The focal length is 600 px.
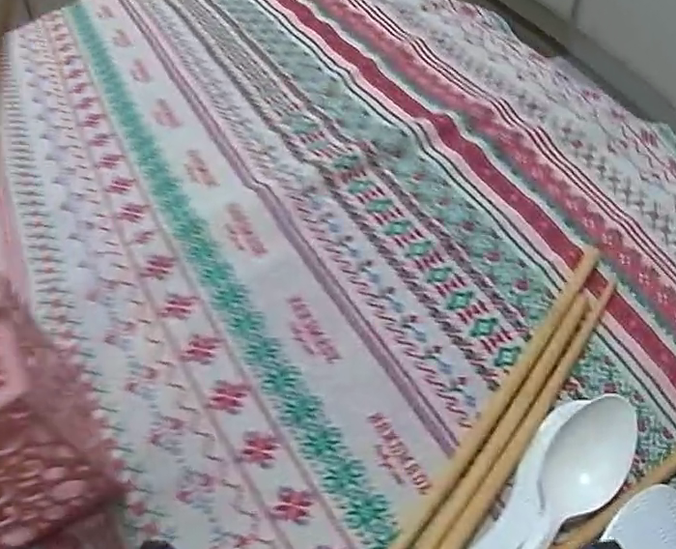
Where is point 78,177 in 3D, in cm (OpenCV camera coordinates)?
(-16.7, -6.9, 35.8)

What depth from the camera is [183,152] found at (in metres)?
0.36

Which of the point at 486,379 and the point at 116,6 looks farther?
the point at 116,6

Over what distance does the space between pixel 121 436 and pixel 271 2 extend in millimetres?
398

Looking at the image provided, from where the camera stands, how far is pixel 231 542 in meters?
0.21

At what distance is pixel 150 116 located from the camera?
0.39 meters

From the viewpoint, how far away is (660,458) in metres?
0.23

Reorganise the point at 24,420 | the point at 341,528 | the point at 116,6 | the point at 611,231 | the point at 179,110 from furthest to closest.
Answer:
the point at 116,6, the point at 179,110, the point at 611,231, the point at 341,528, the point at 24,420

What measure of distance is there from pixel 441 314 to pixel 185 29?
34.9 cm

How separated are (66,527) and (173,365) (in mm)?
88

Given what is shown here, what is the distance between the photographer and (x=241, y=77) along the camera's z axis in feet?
1.35

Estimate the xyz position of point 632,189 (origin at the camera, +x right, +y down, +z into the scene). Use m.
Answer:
(0.177, -0.059, 0.331)

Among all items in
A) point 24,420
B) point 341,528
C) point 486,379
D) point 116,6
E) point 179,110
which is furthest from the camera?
point 116,6

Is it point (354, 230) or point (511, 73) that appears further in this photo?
point (511, 73)

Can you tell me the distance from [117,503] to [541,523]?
0.18 metres

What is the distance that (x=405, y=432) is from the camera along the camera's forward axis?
24.1 cm

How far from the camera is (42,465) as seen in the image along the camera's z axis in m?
0.18

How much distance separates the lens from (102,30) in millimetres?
486

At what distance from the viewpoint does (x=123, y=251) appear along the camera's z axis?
0.31 metres

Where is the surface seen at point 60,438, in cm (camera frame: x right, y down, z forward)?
(-9.6, 5.1, 18.1)

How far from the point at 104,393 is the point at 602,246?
0.27 metres

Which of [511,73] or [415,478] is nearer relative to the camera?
[415,478]

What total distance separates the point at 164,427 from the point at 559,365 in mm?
180
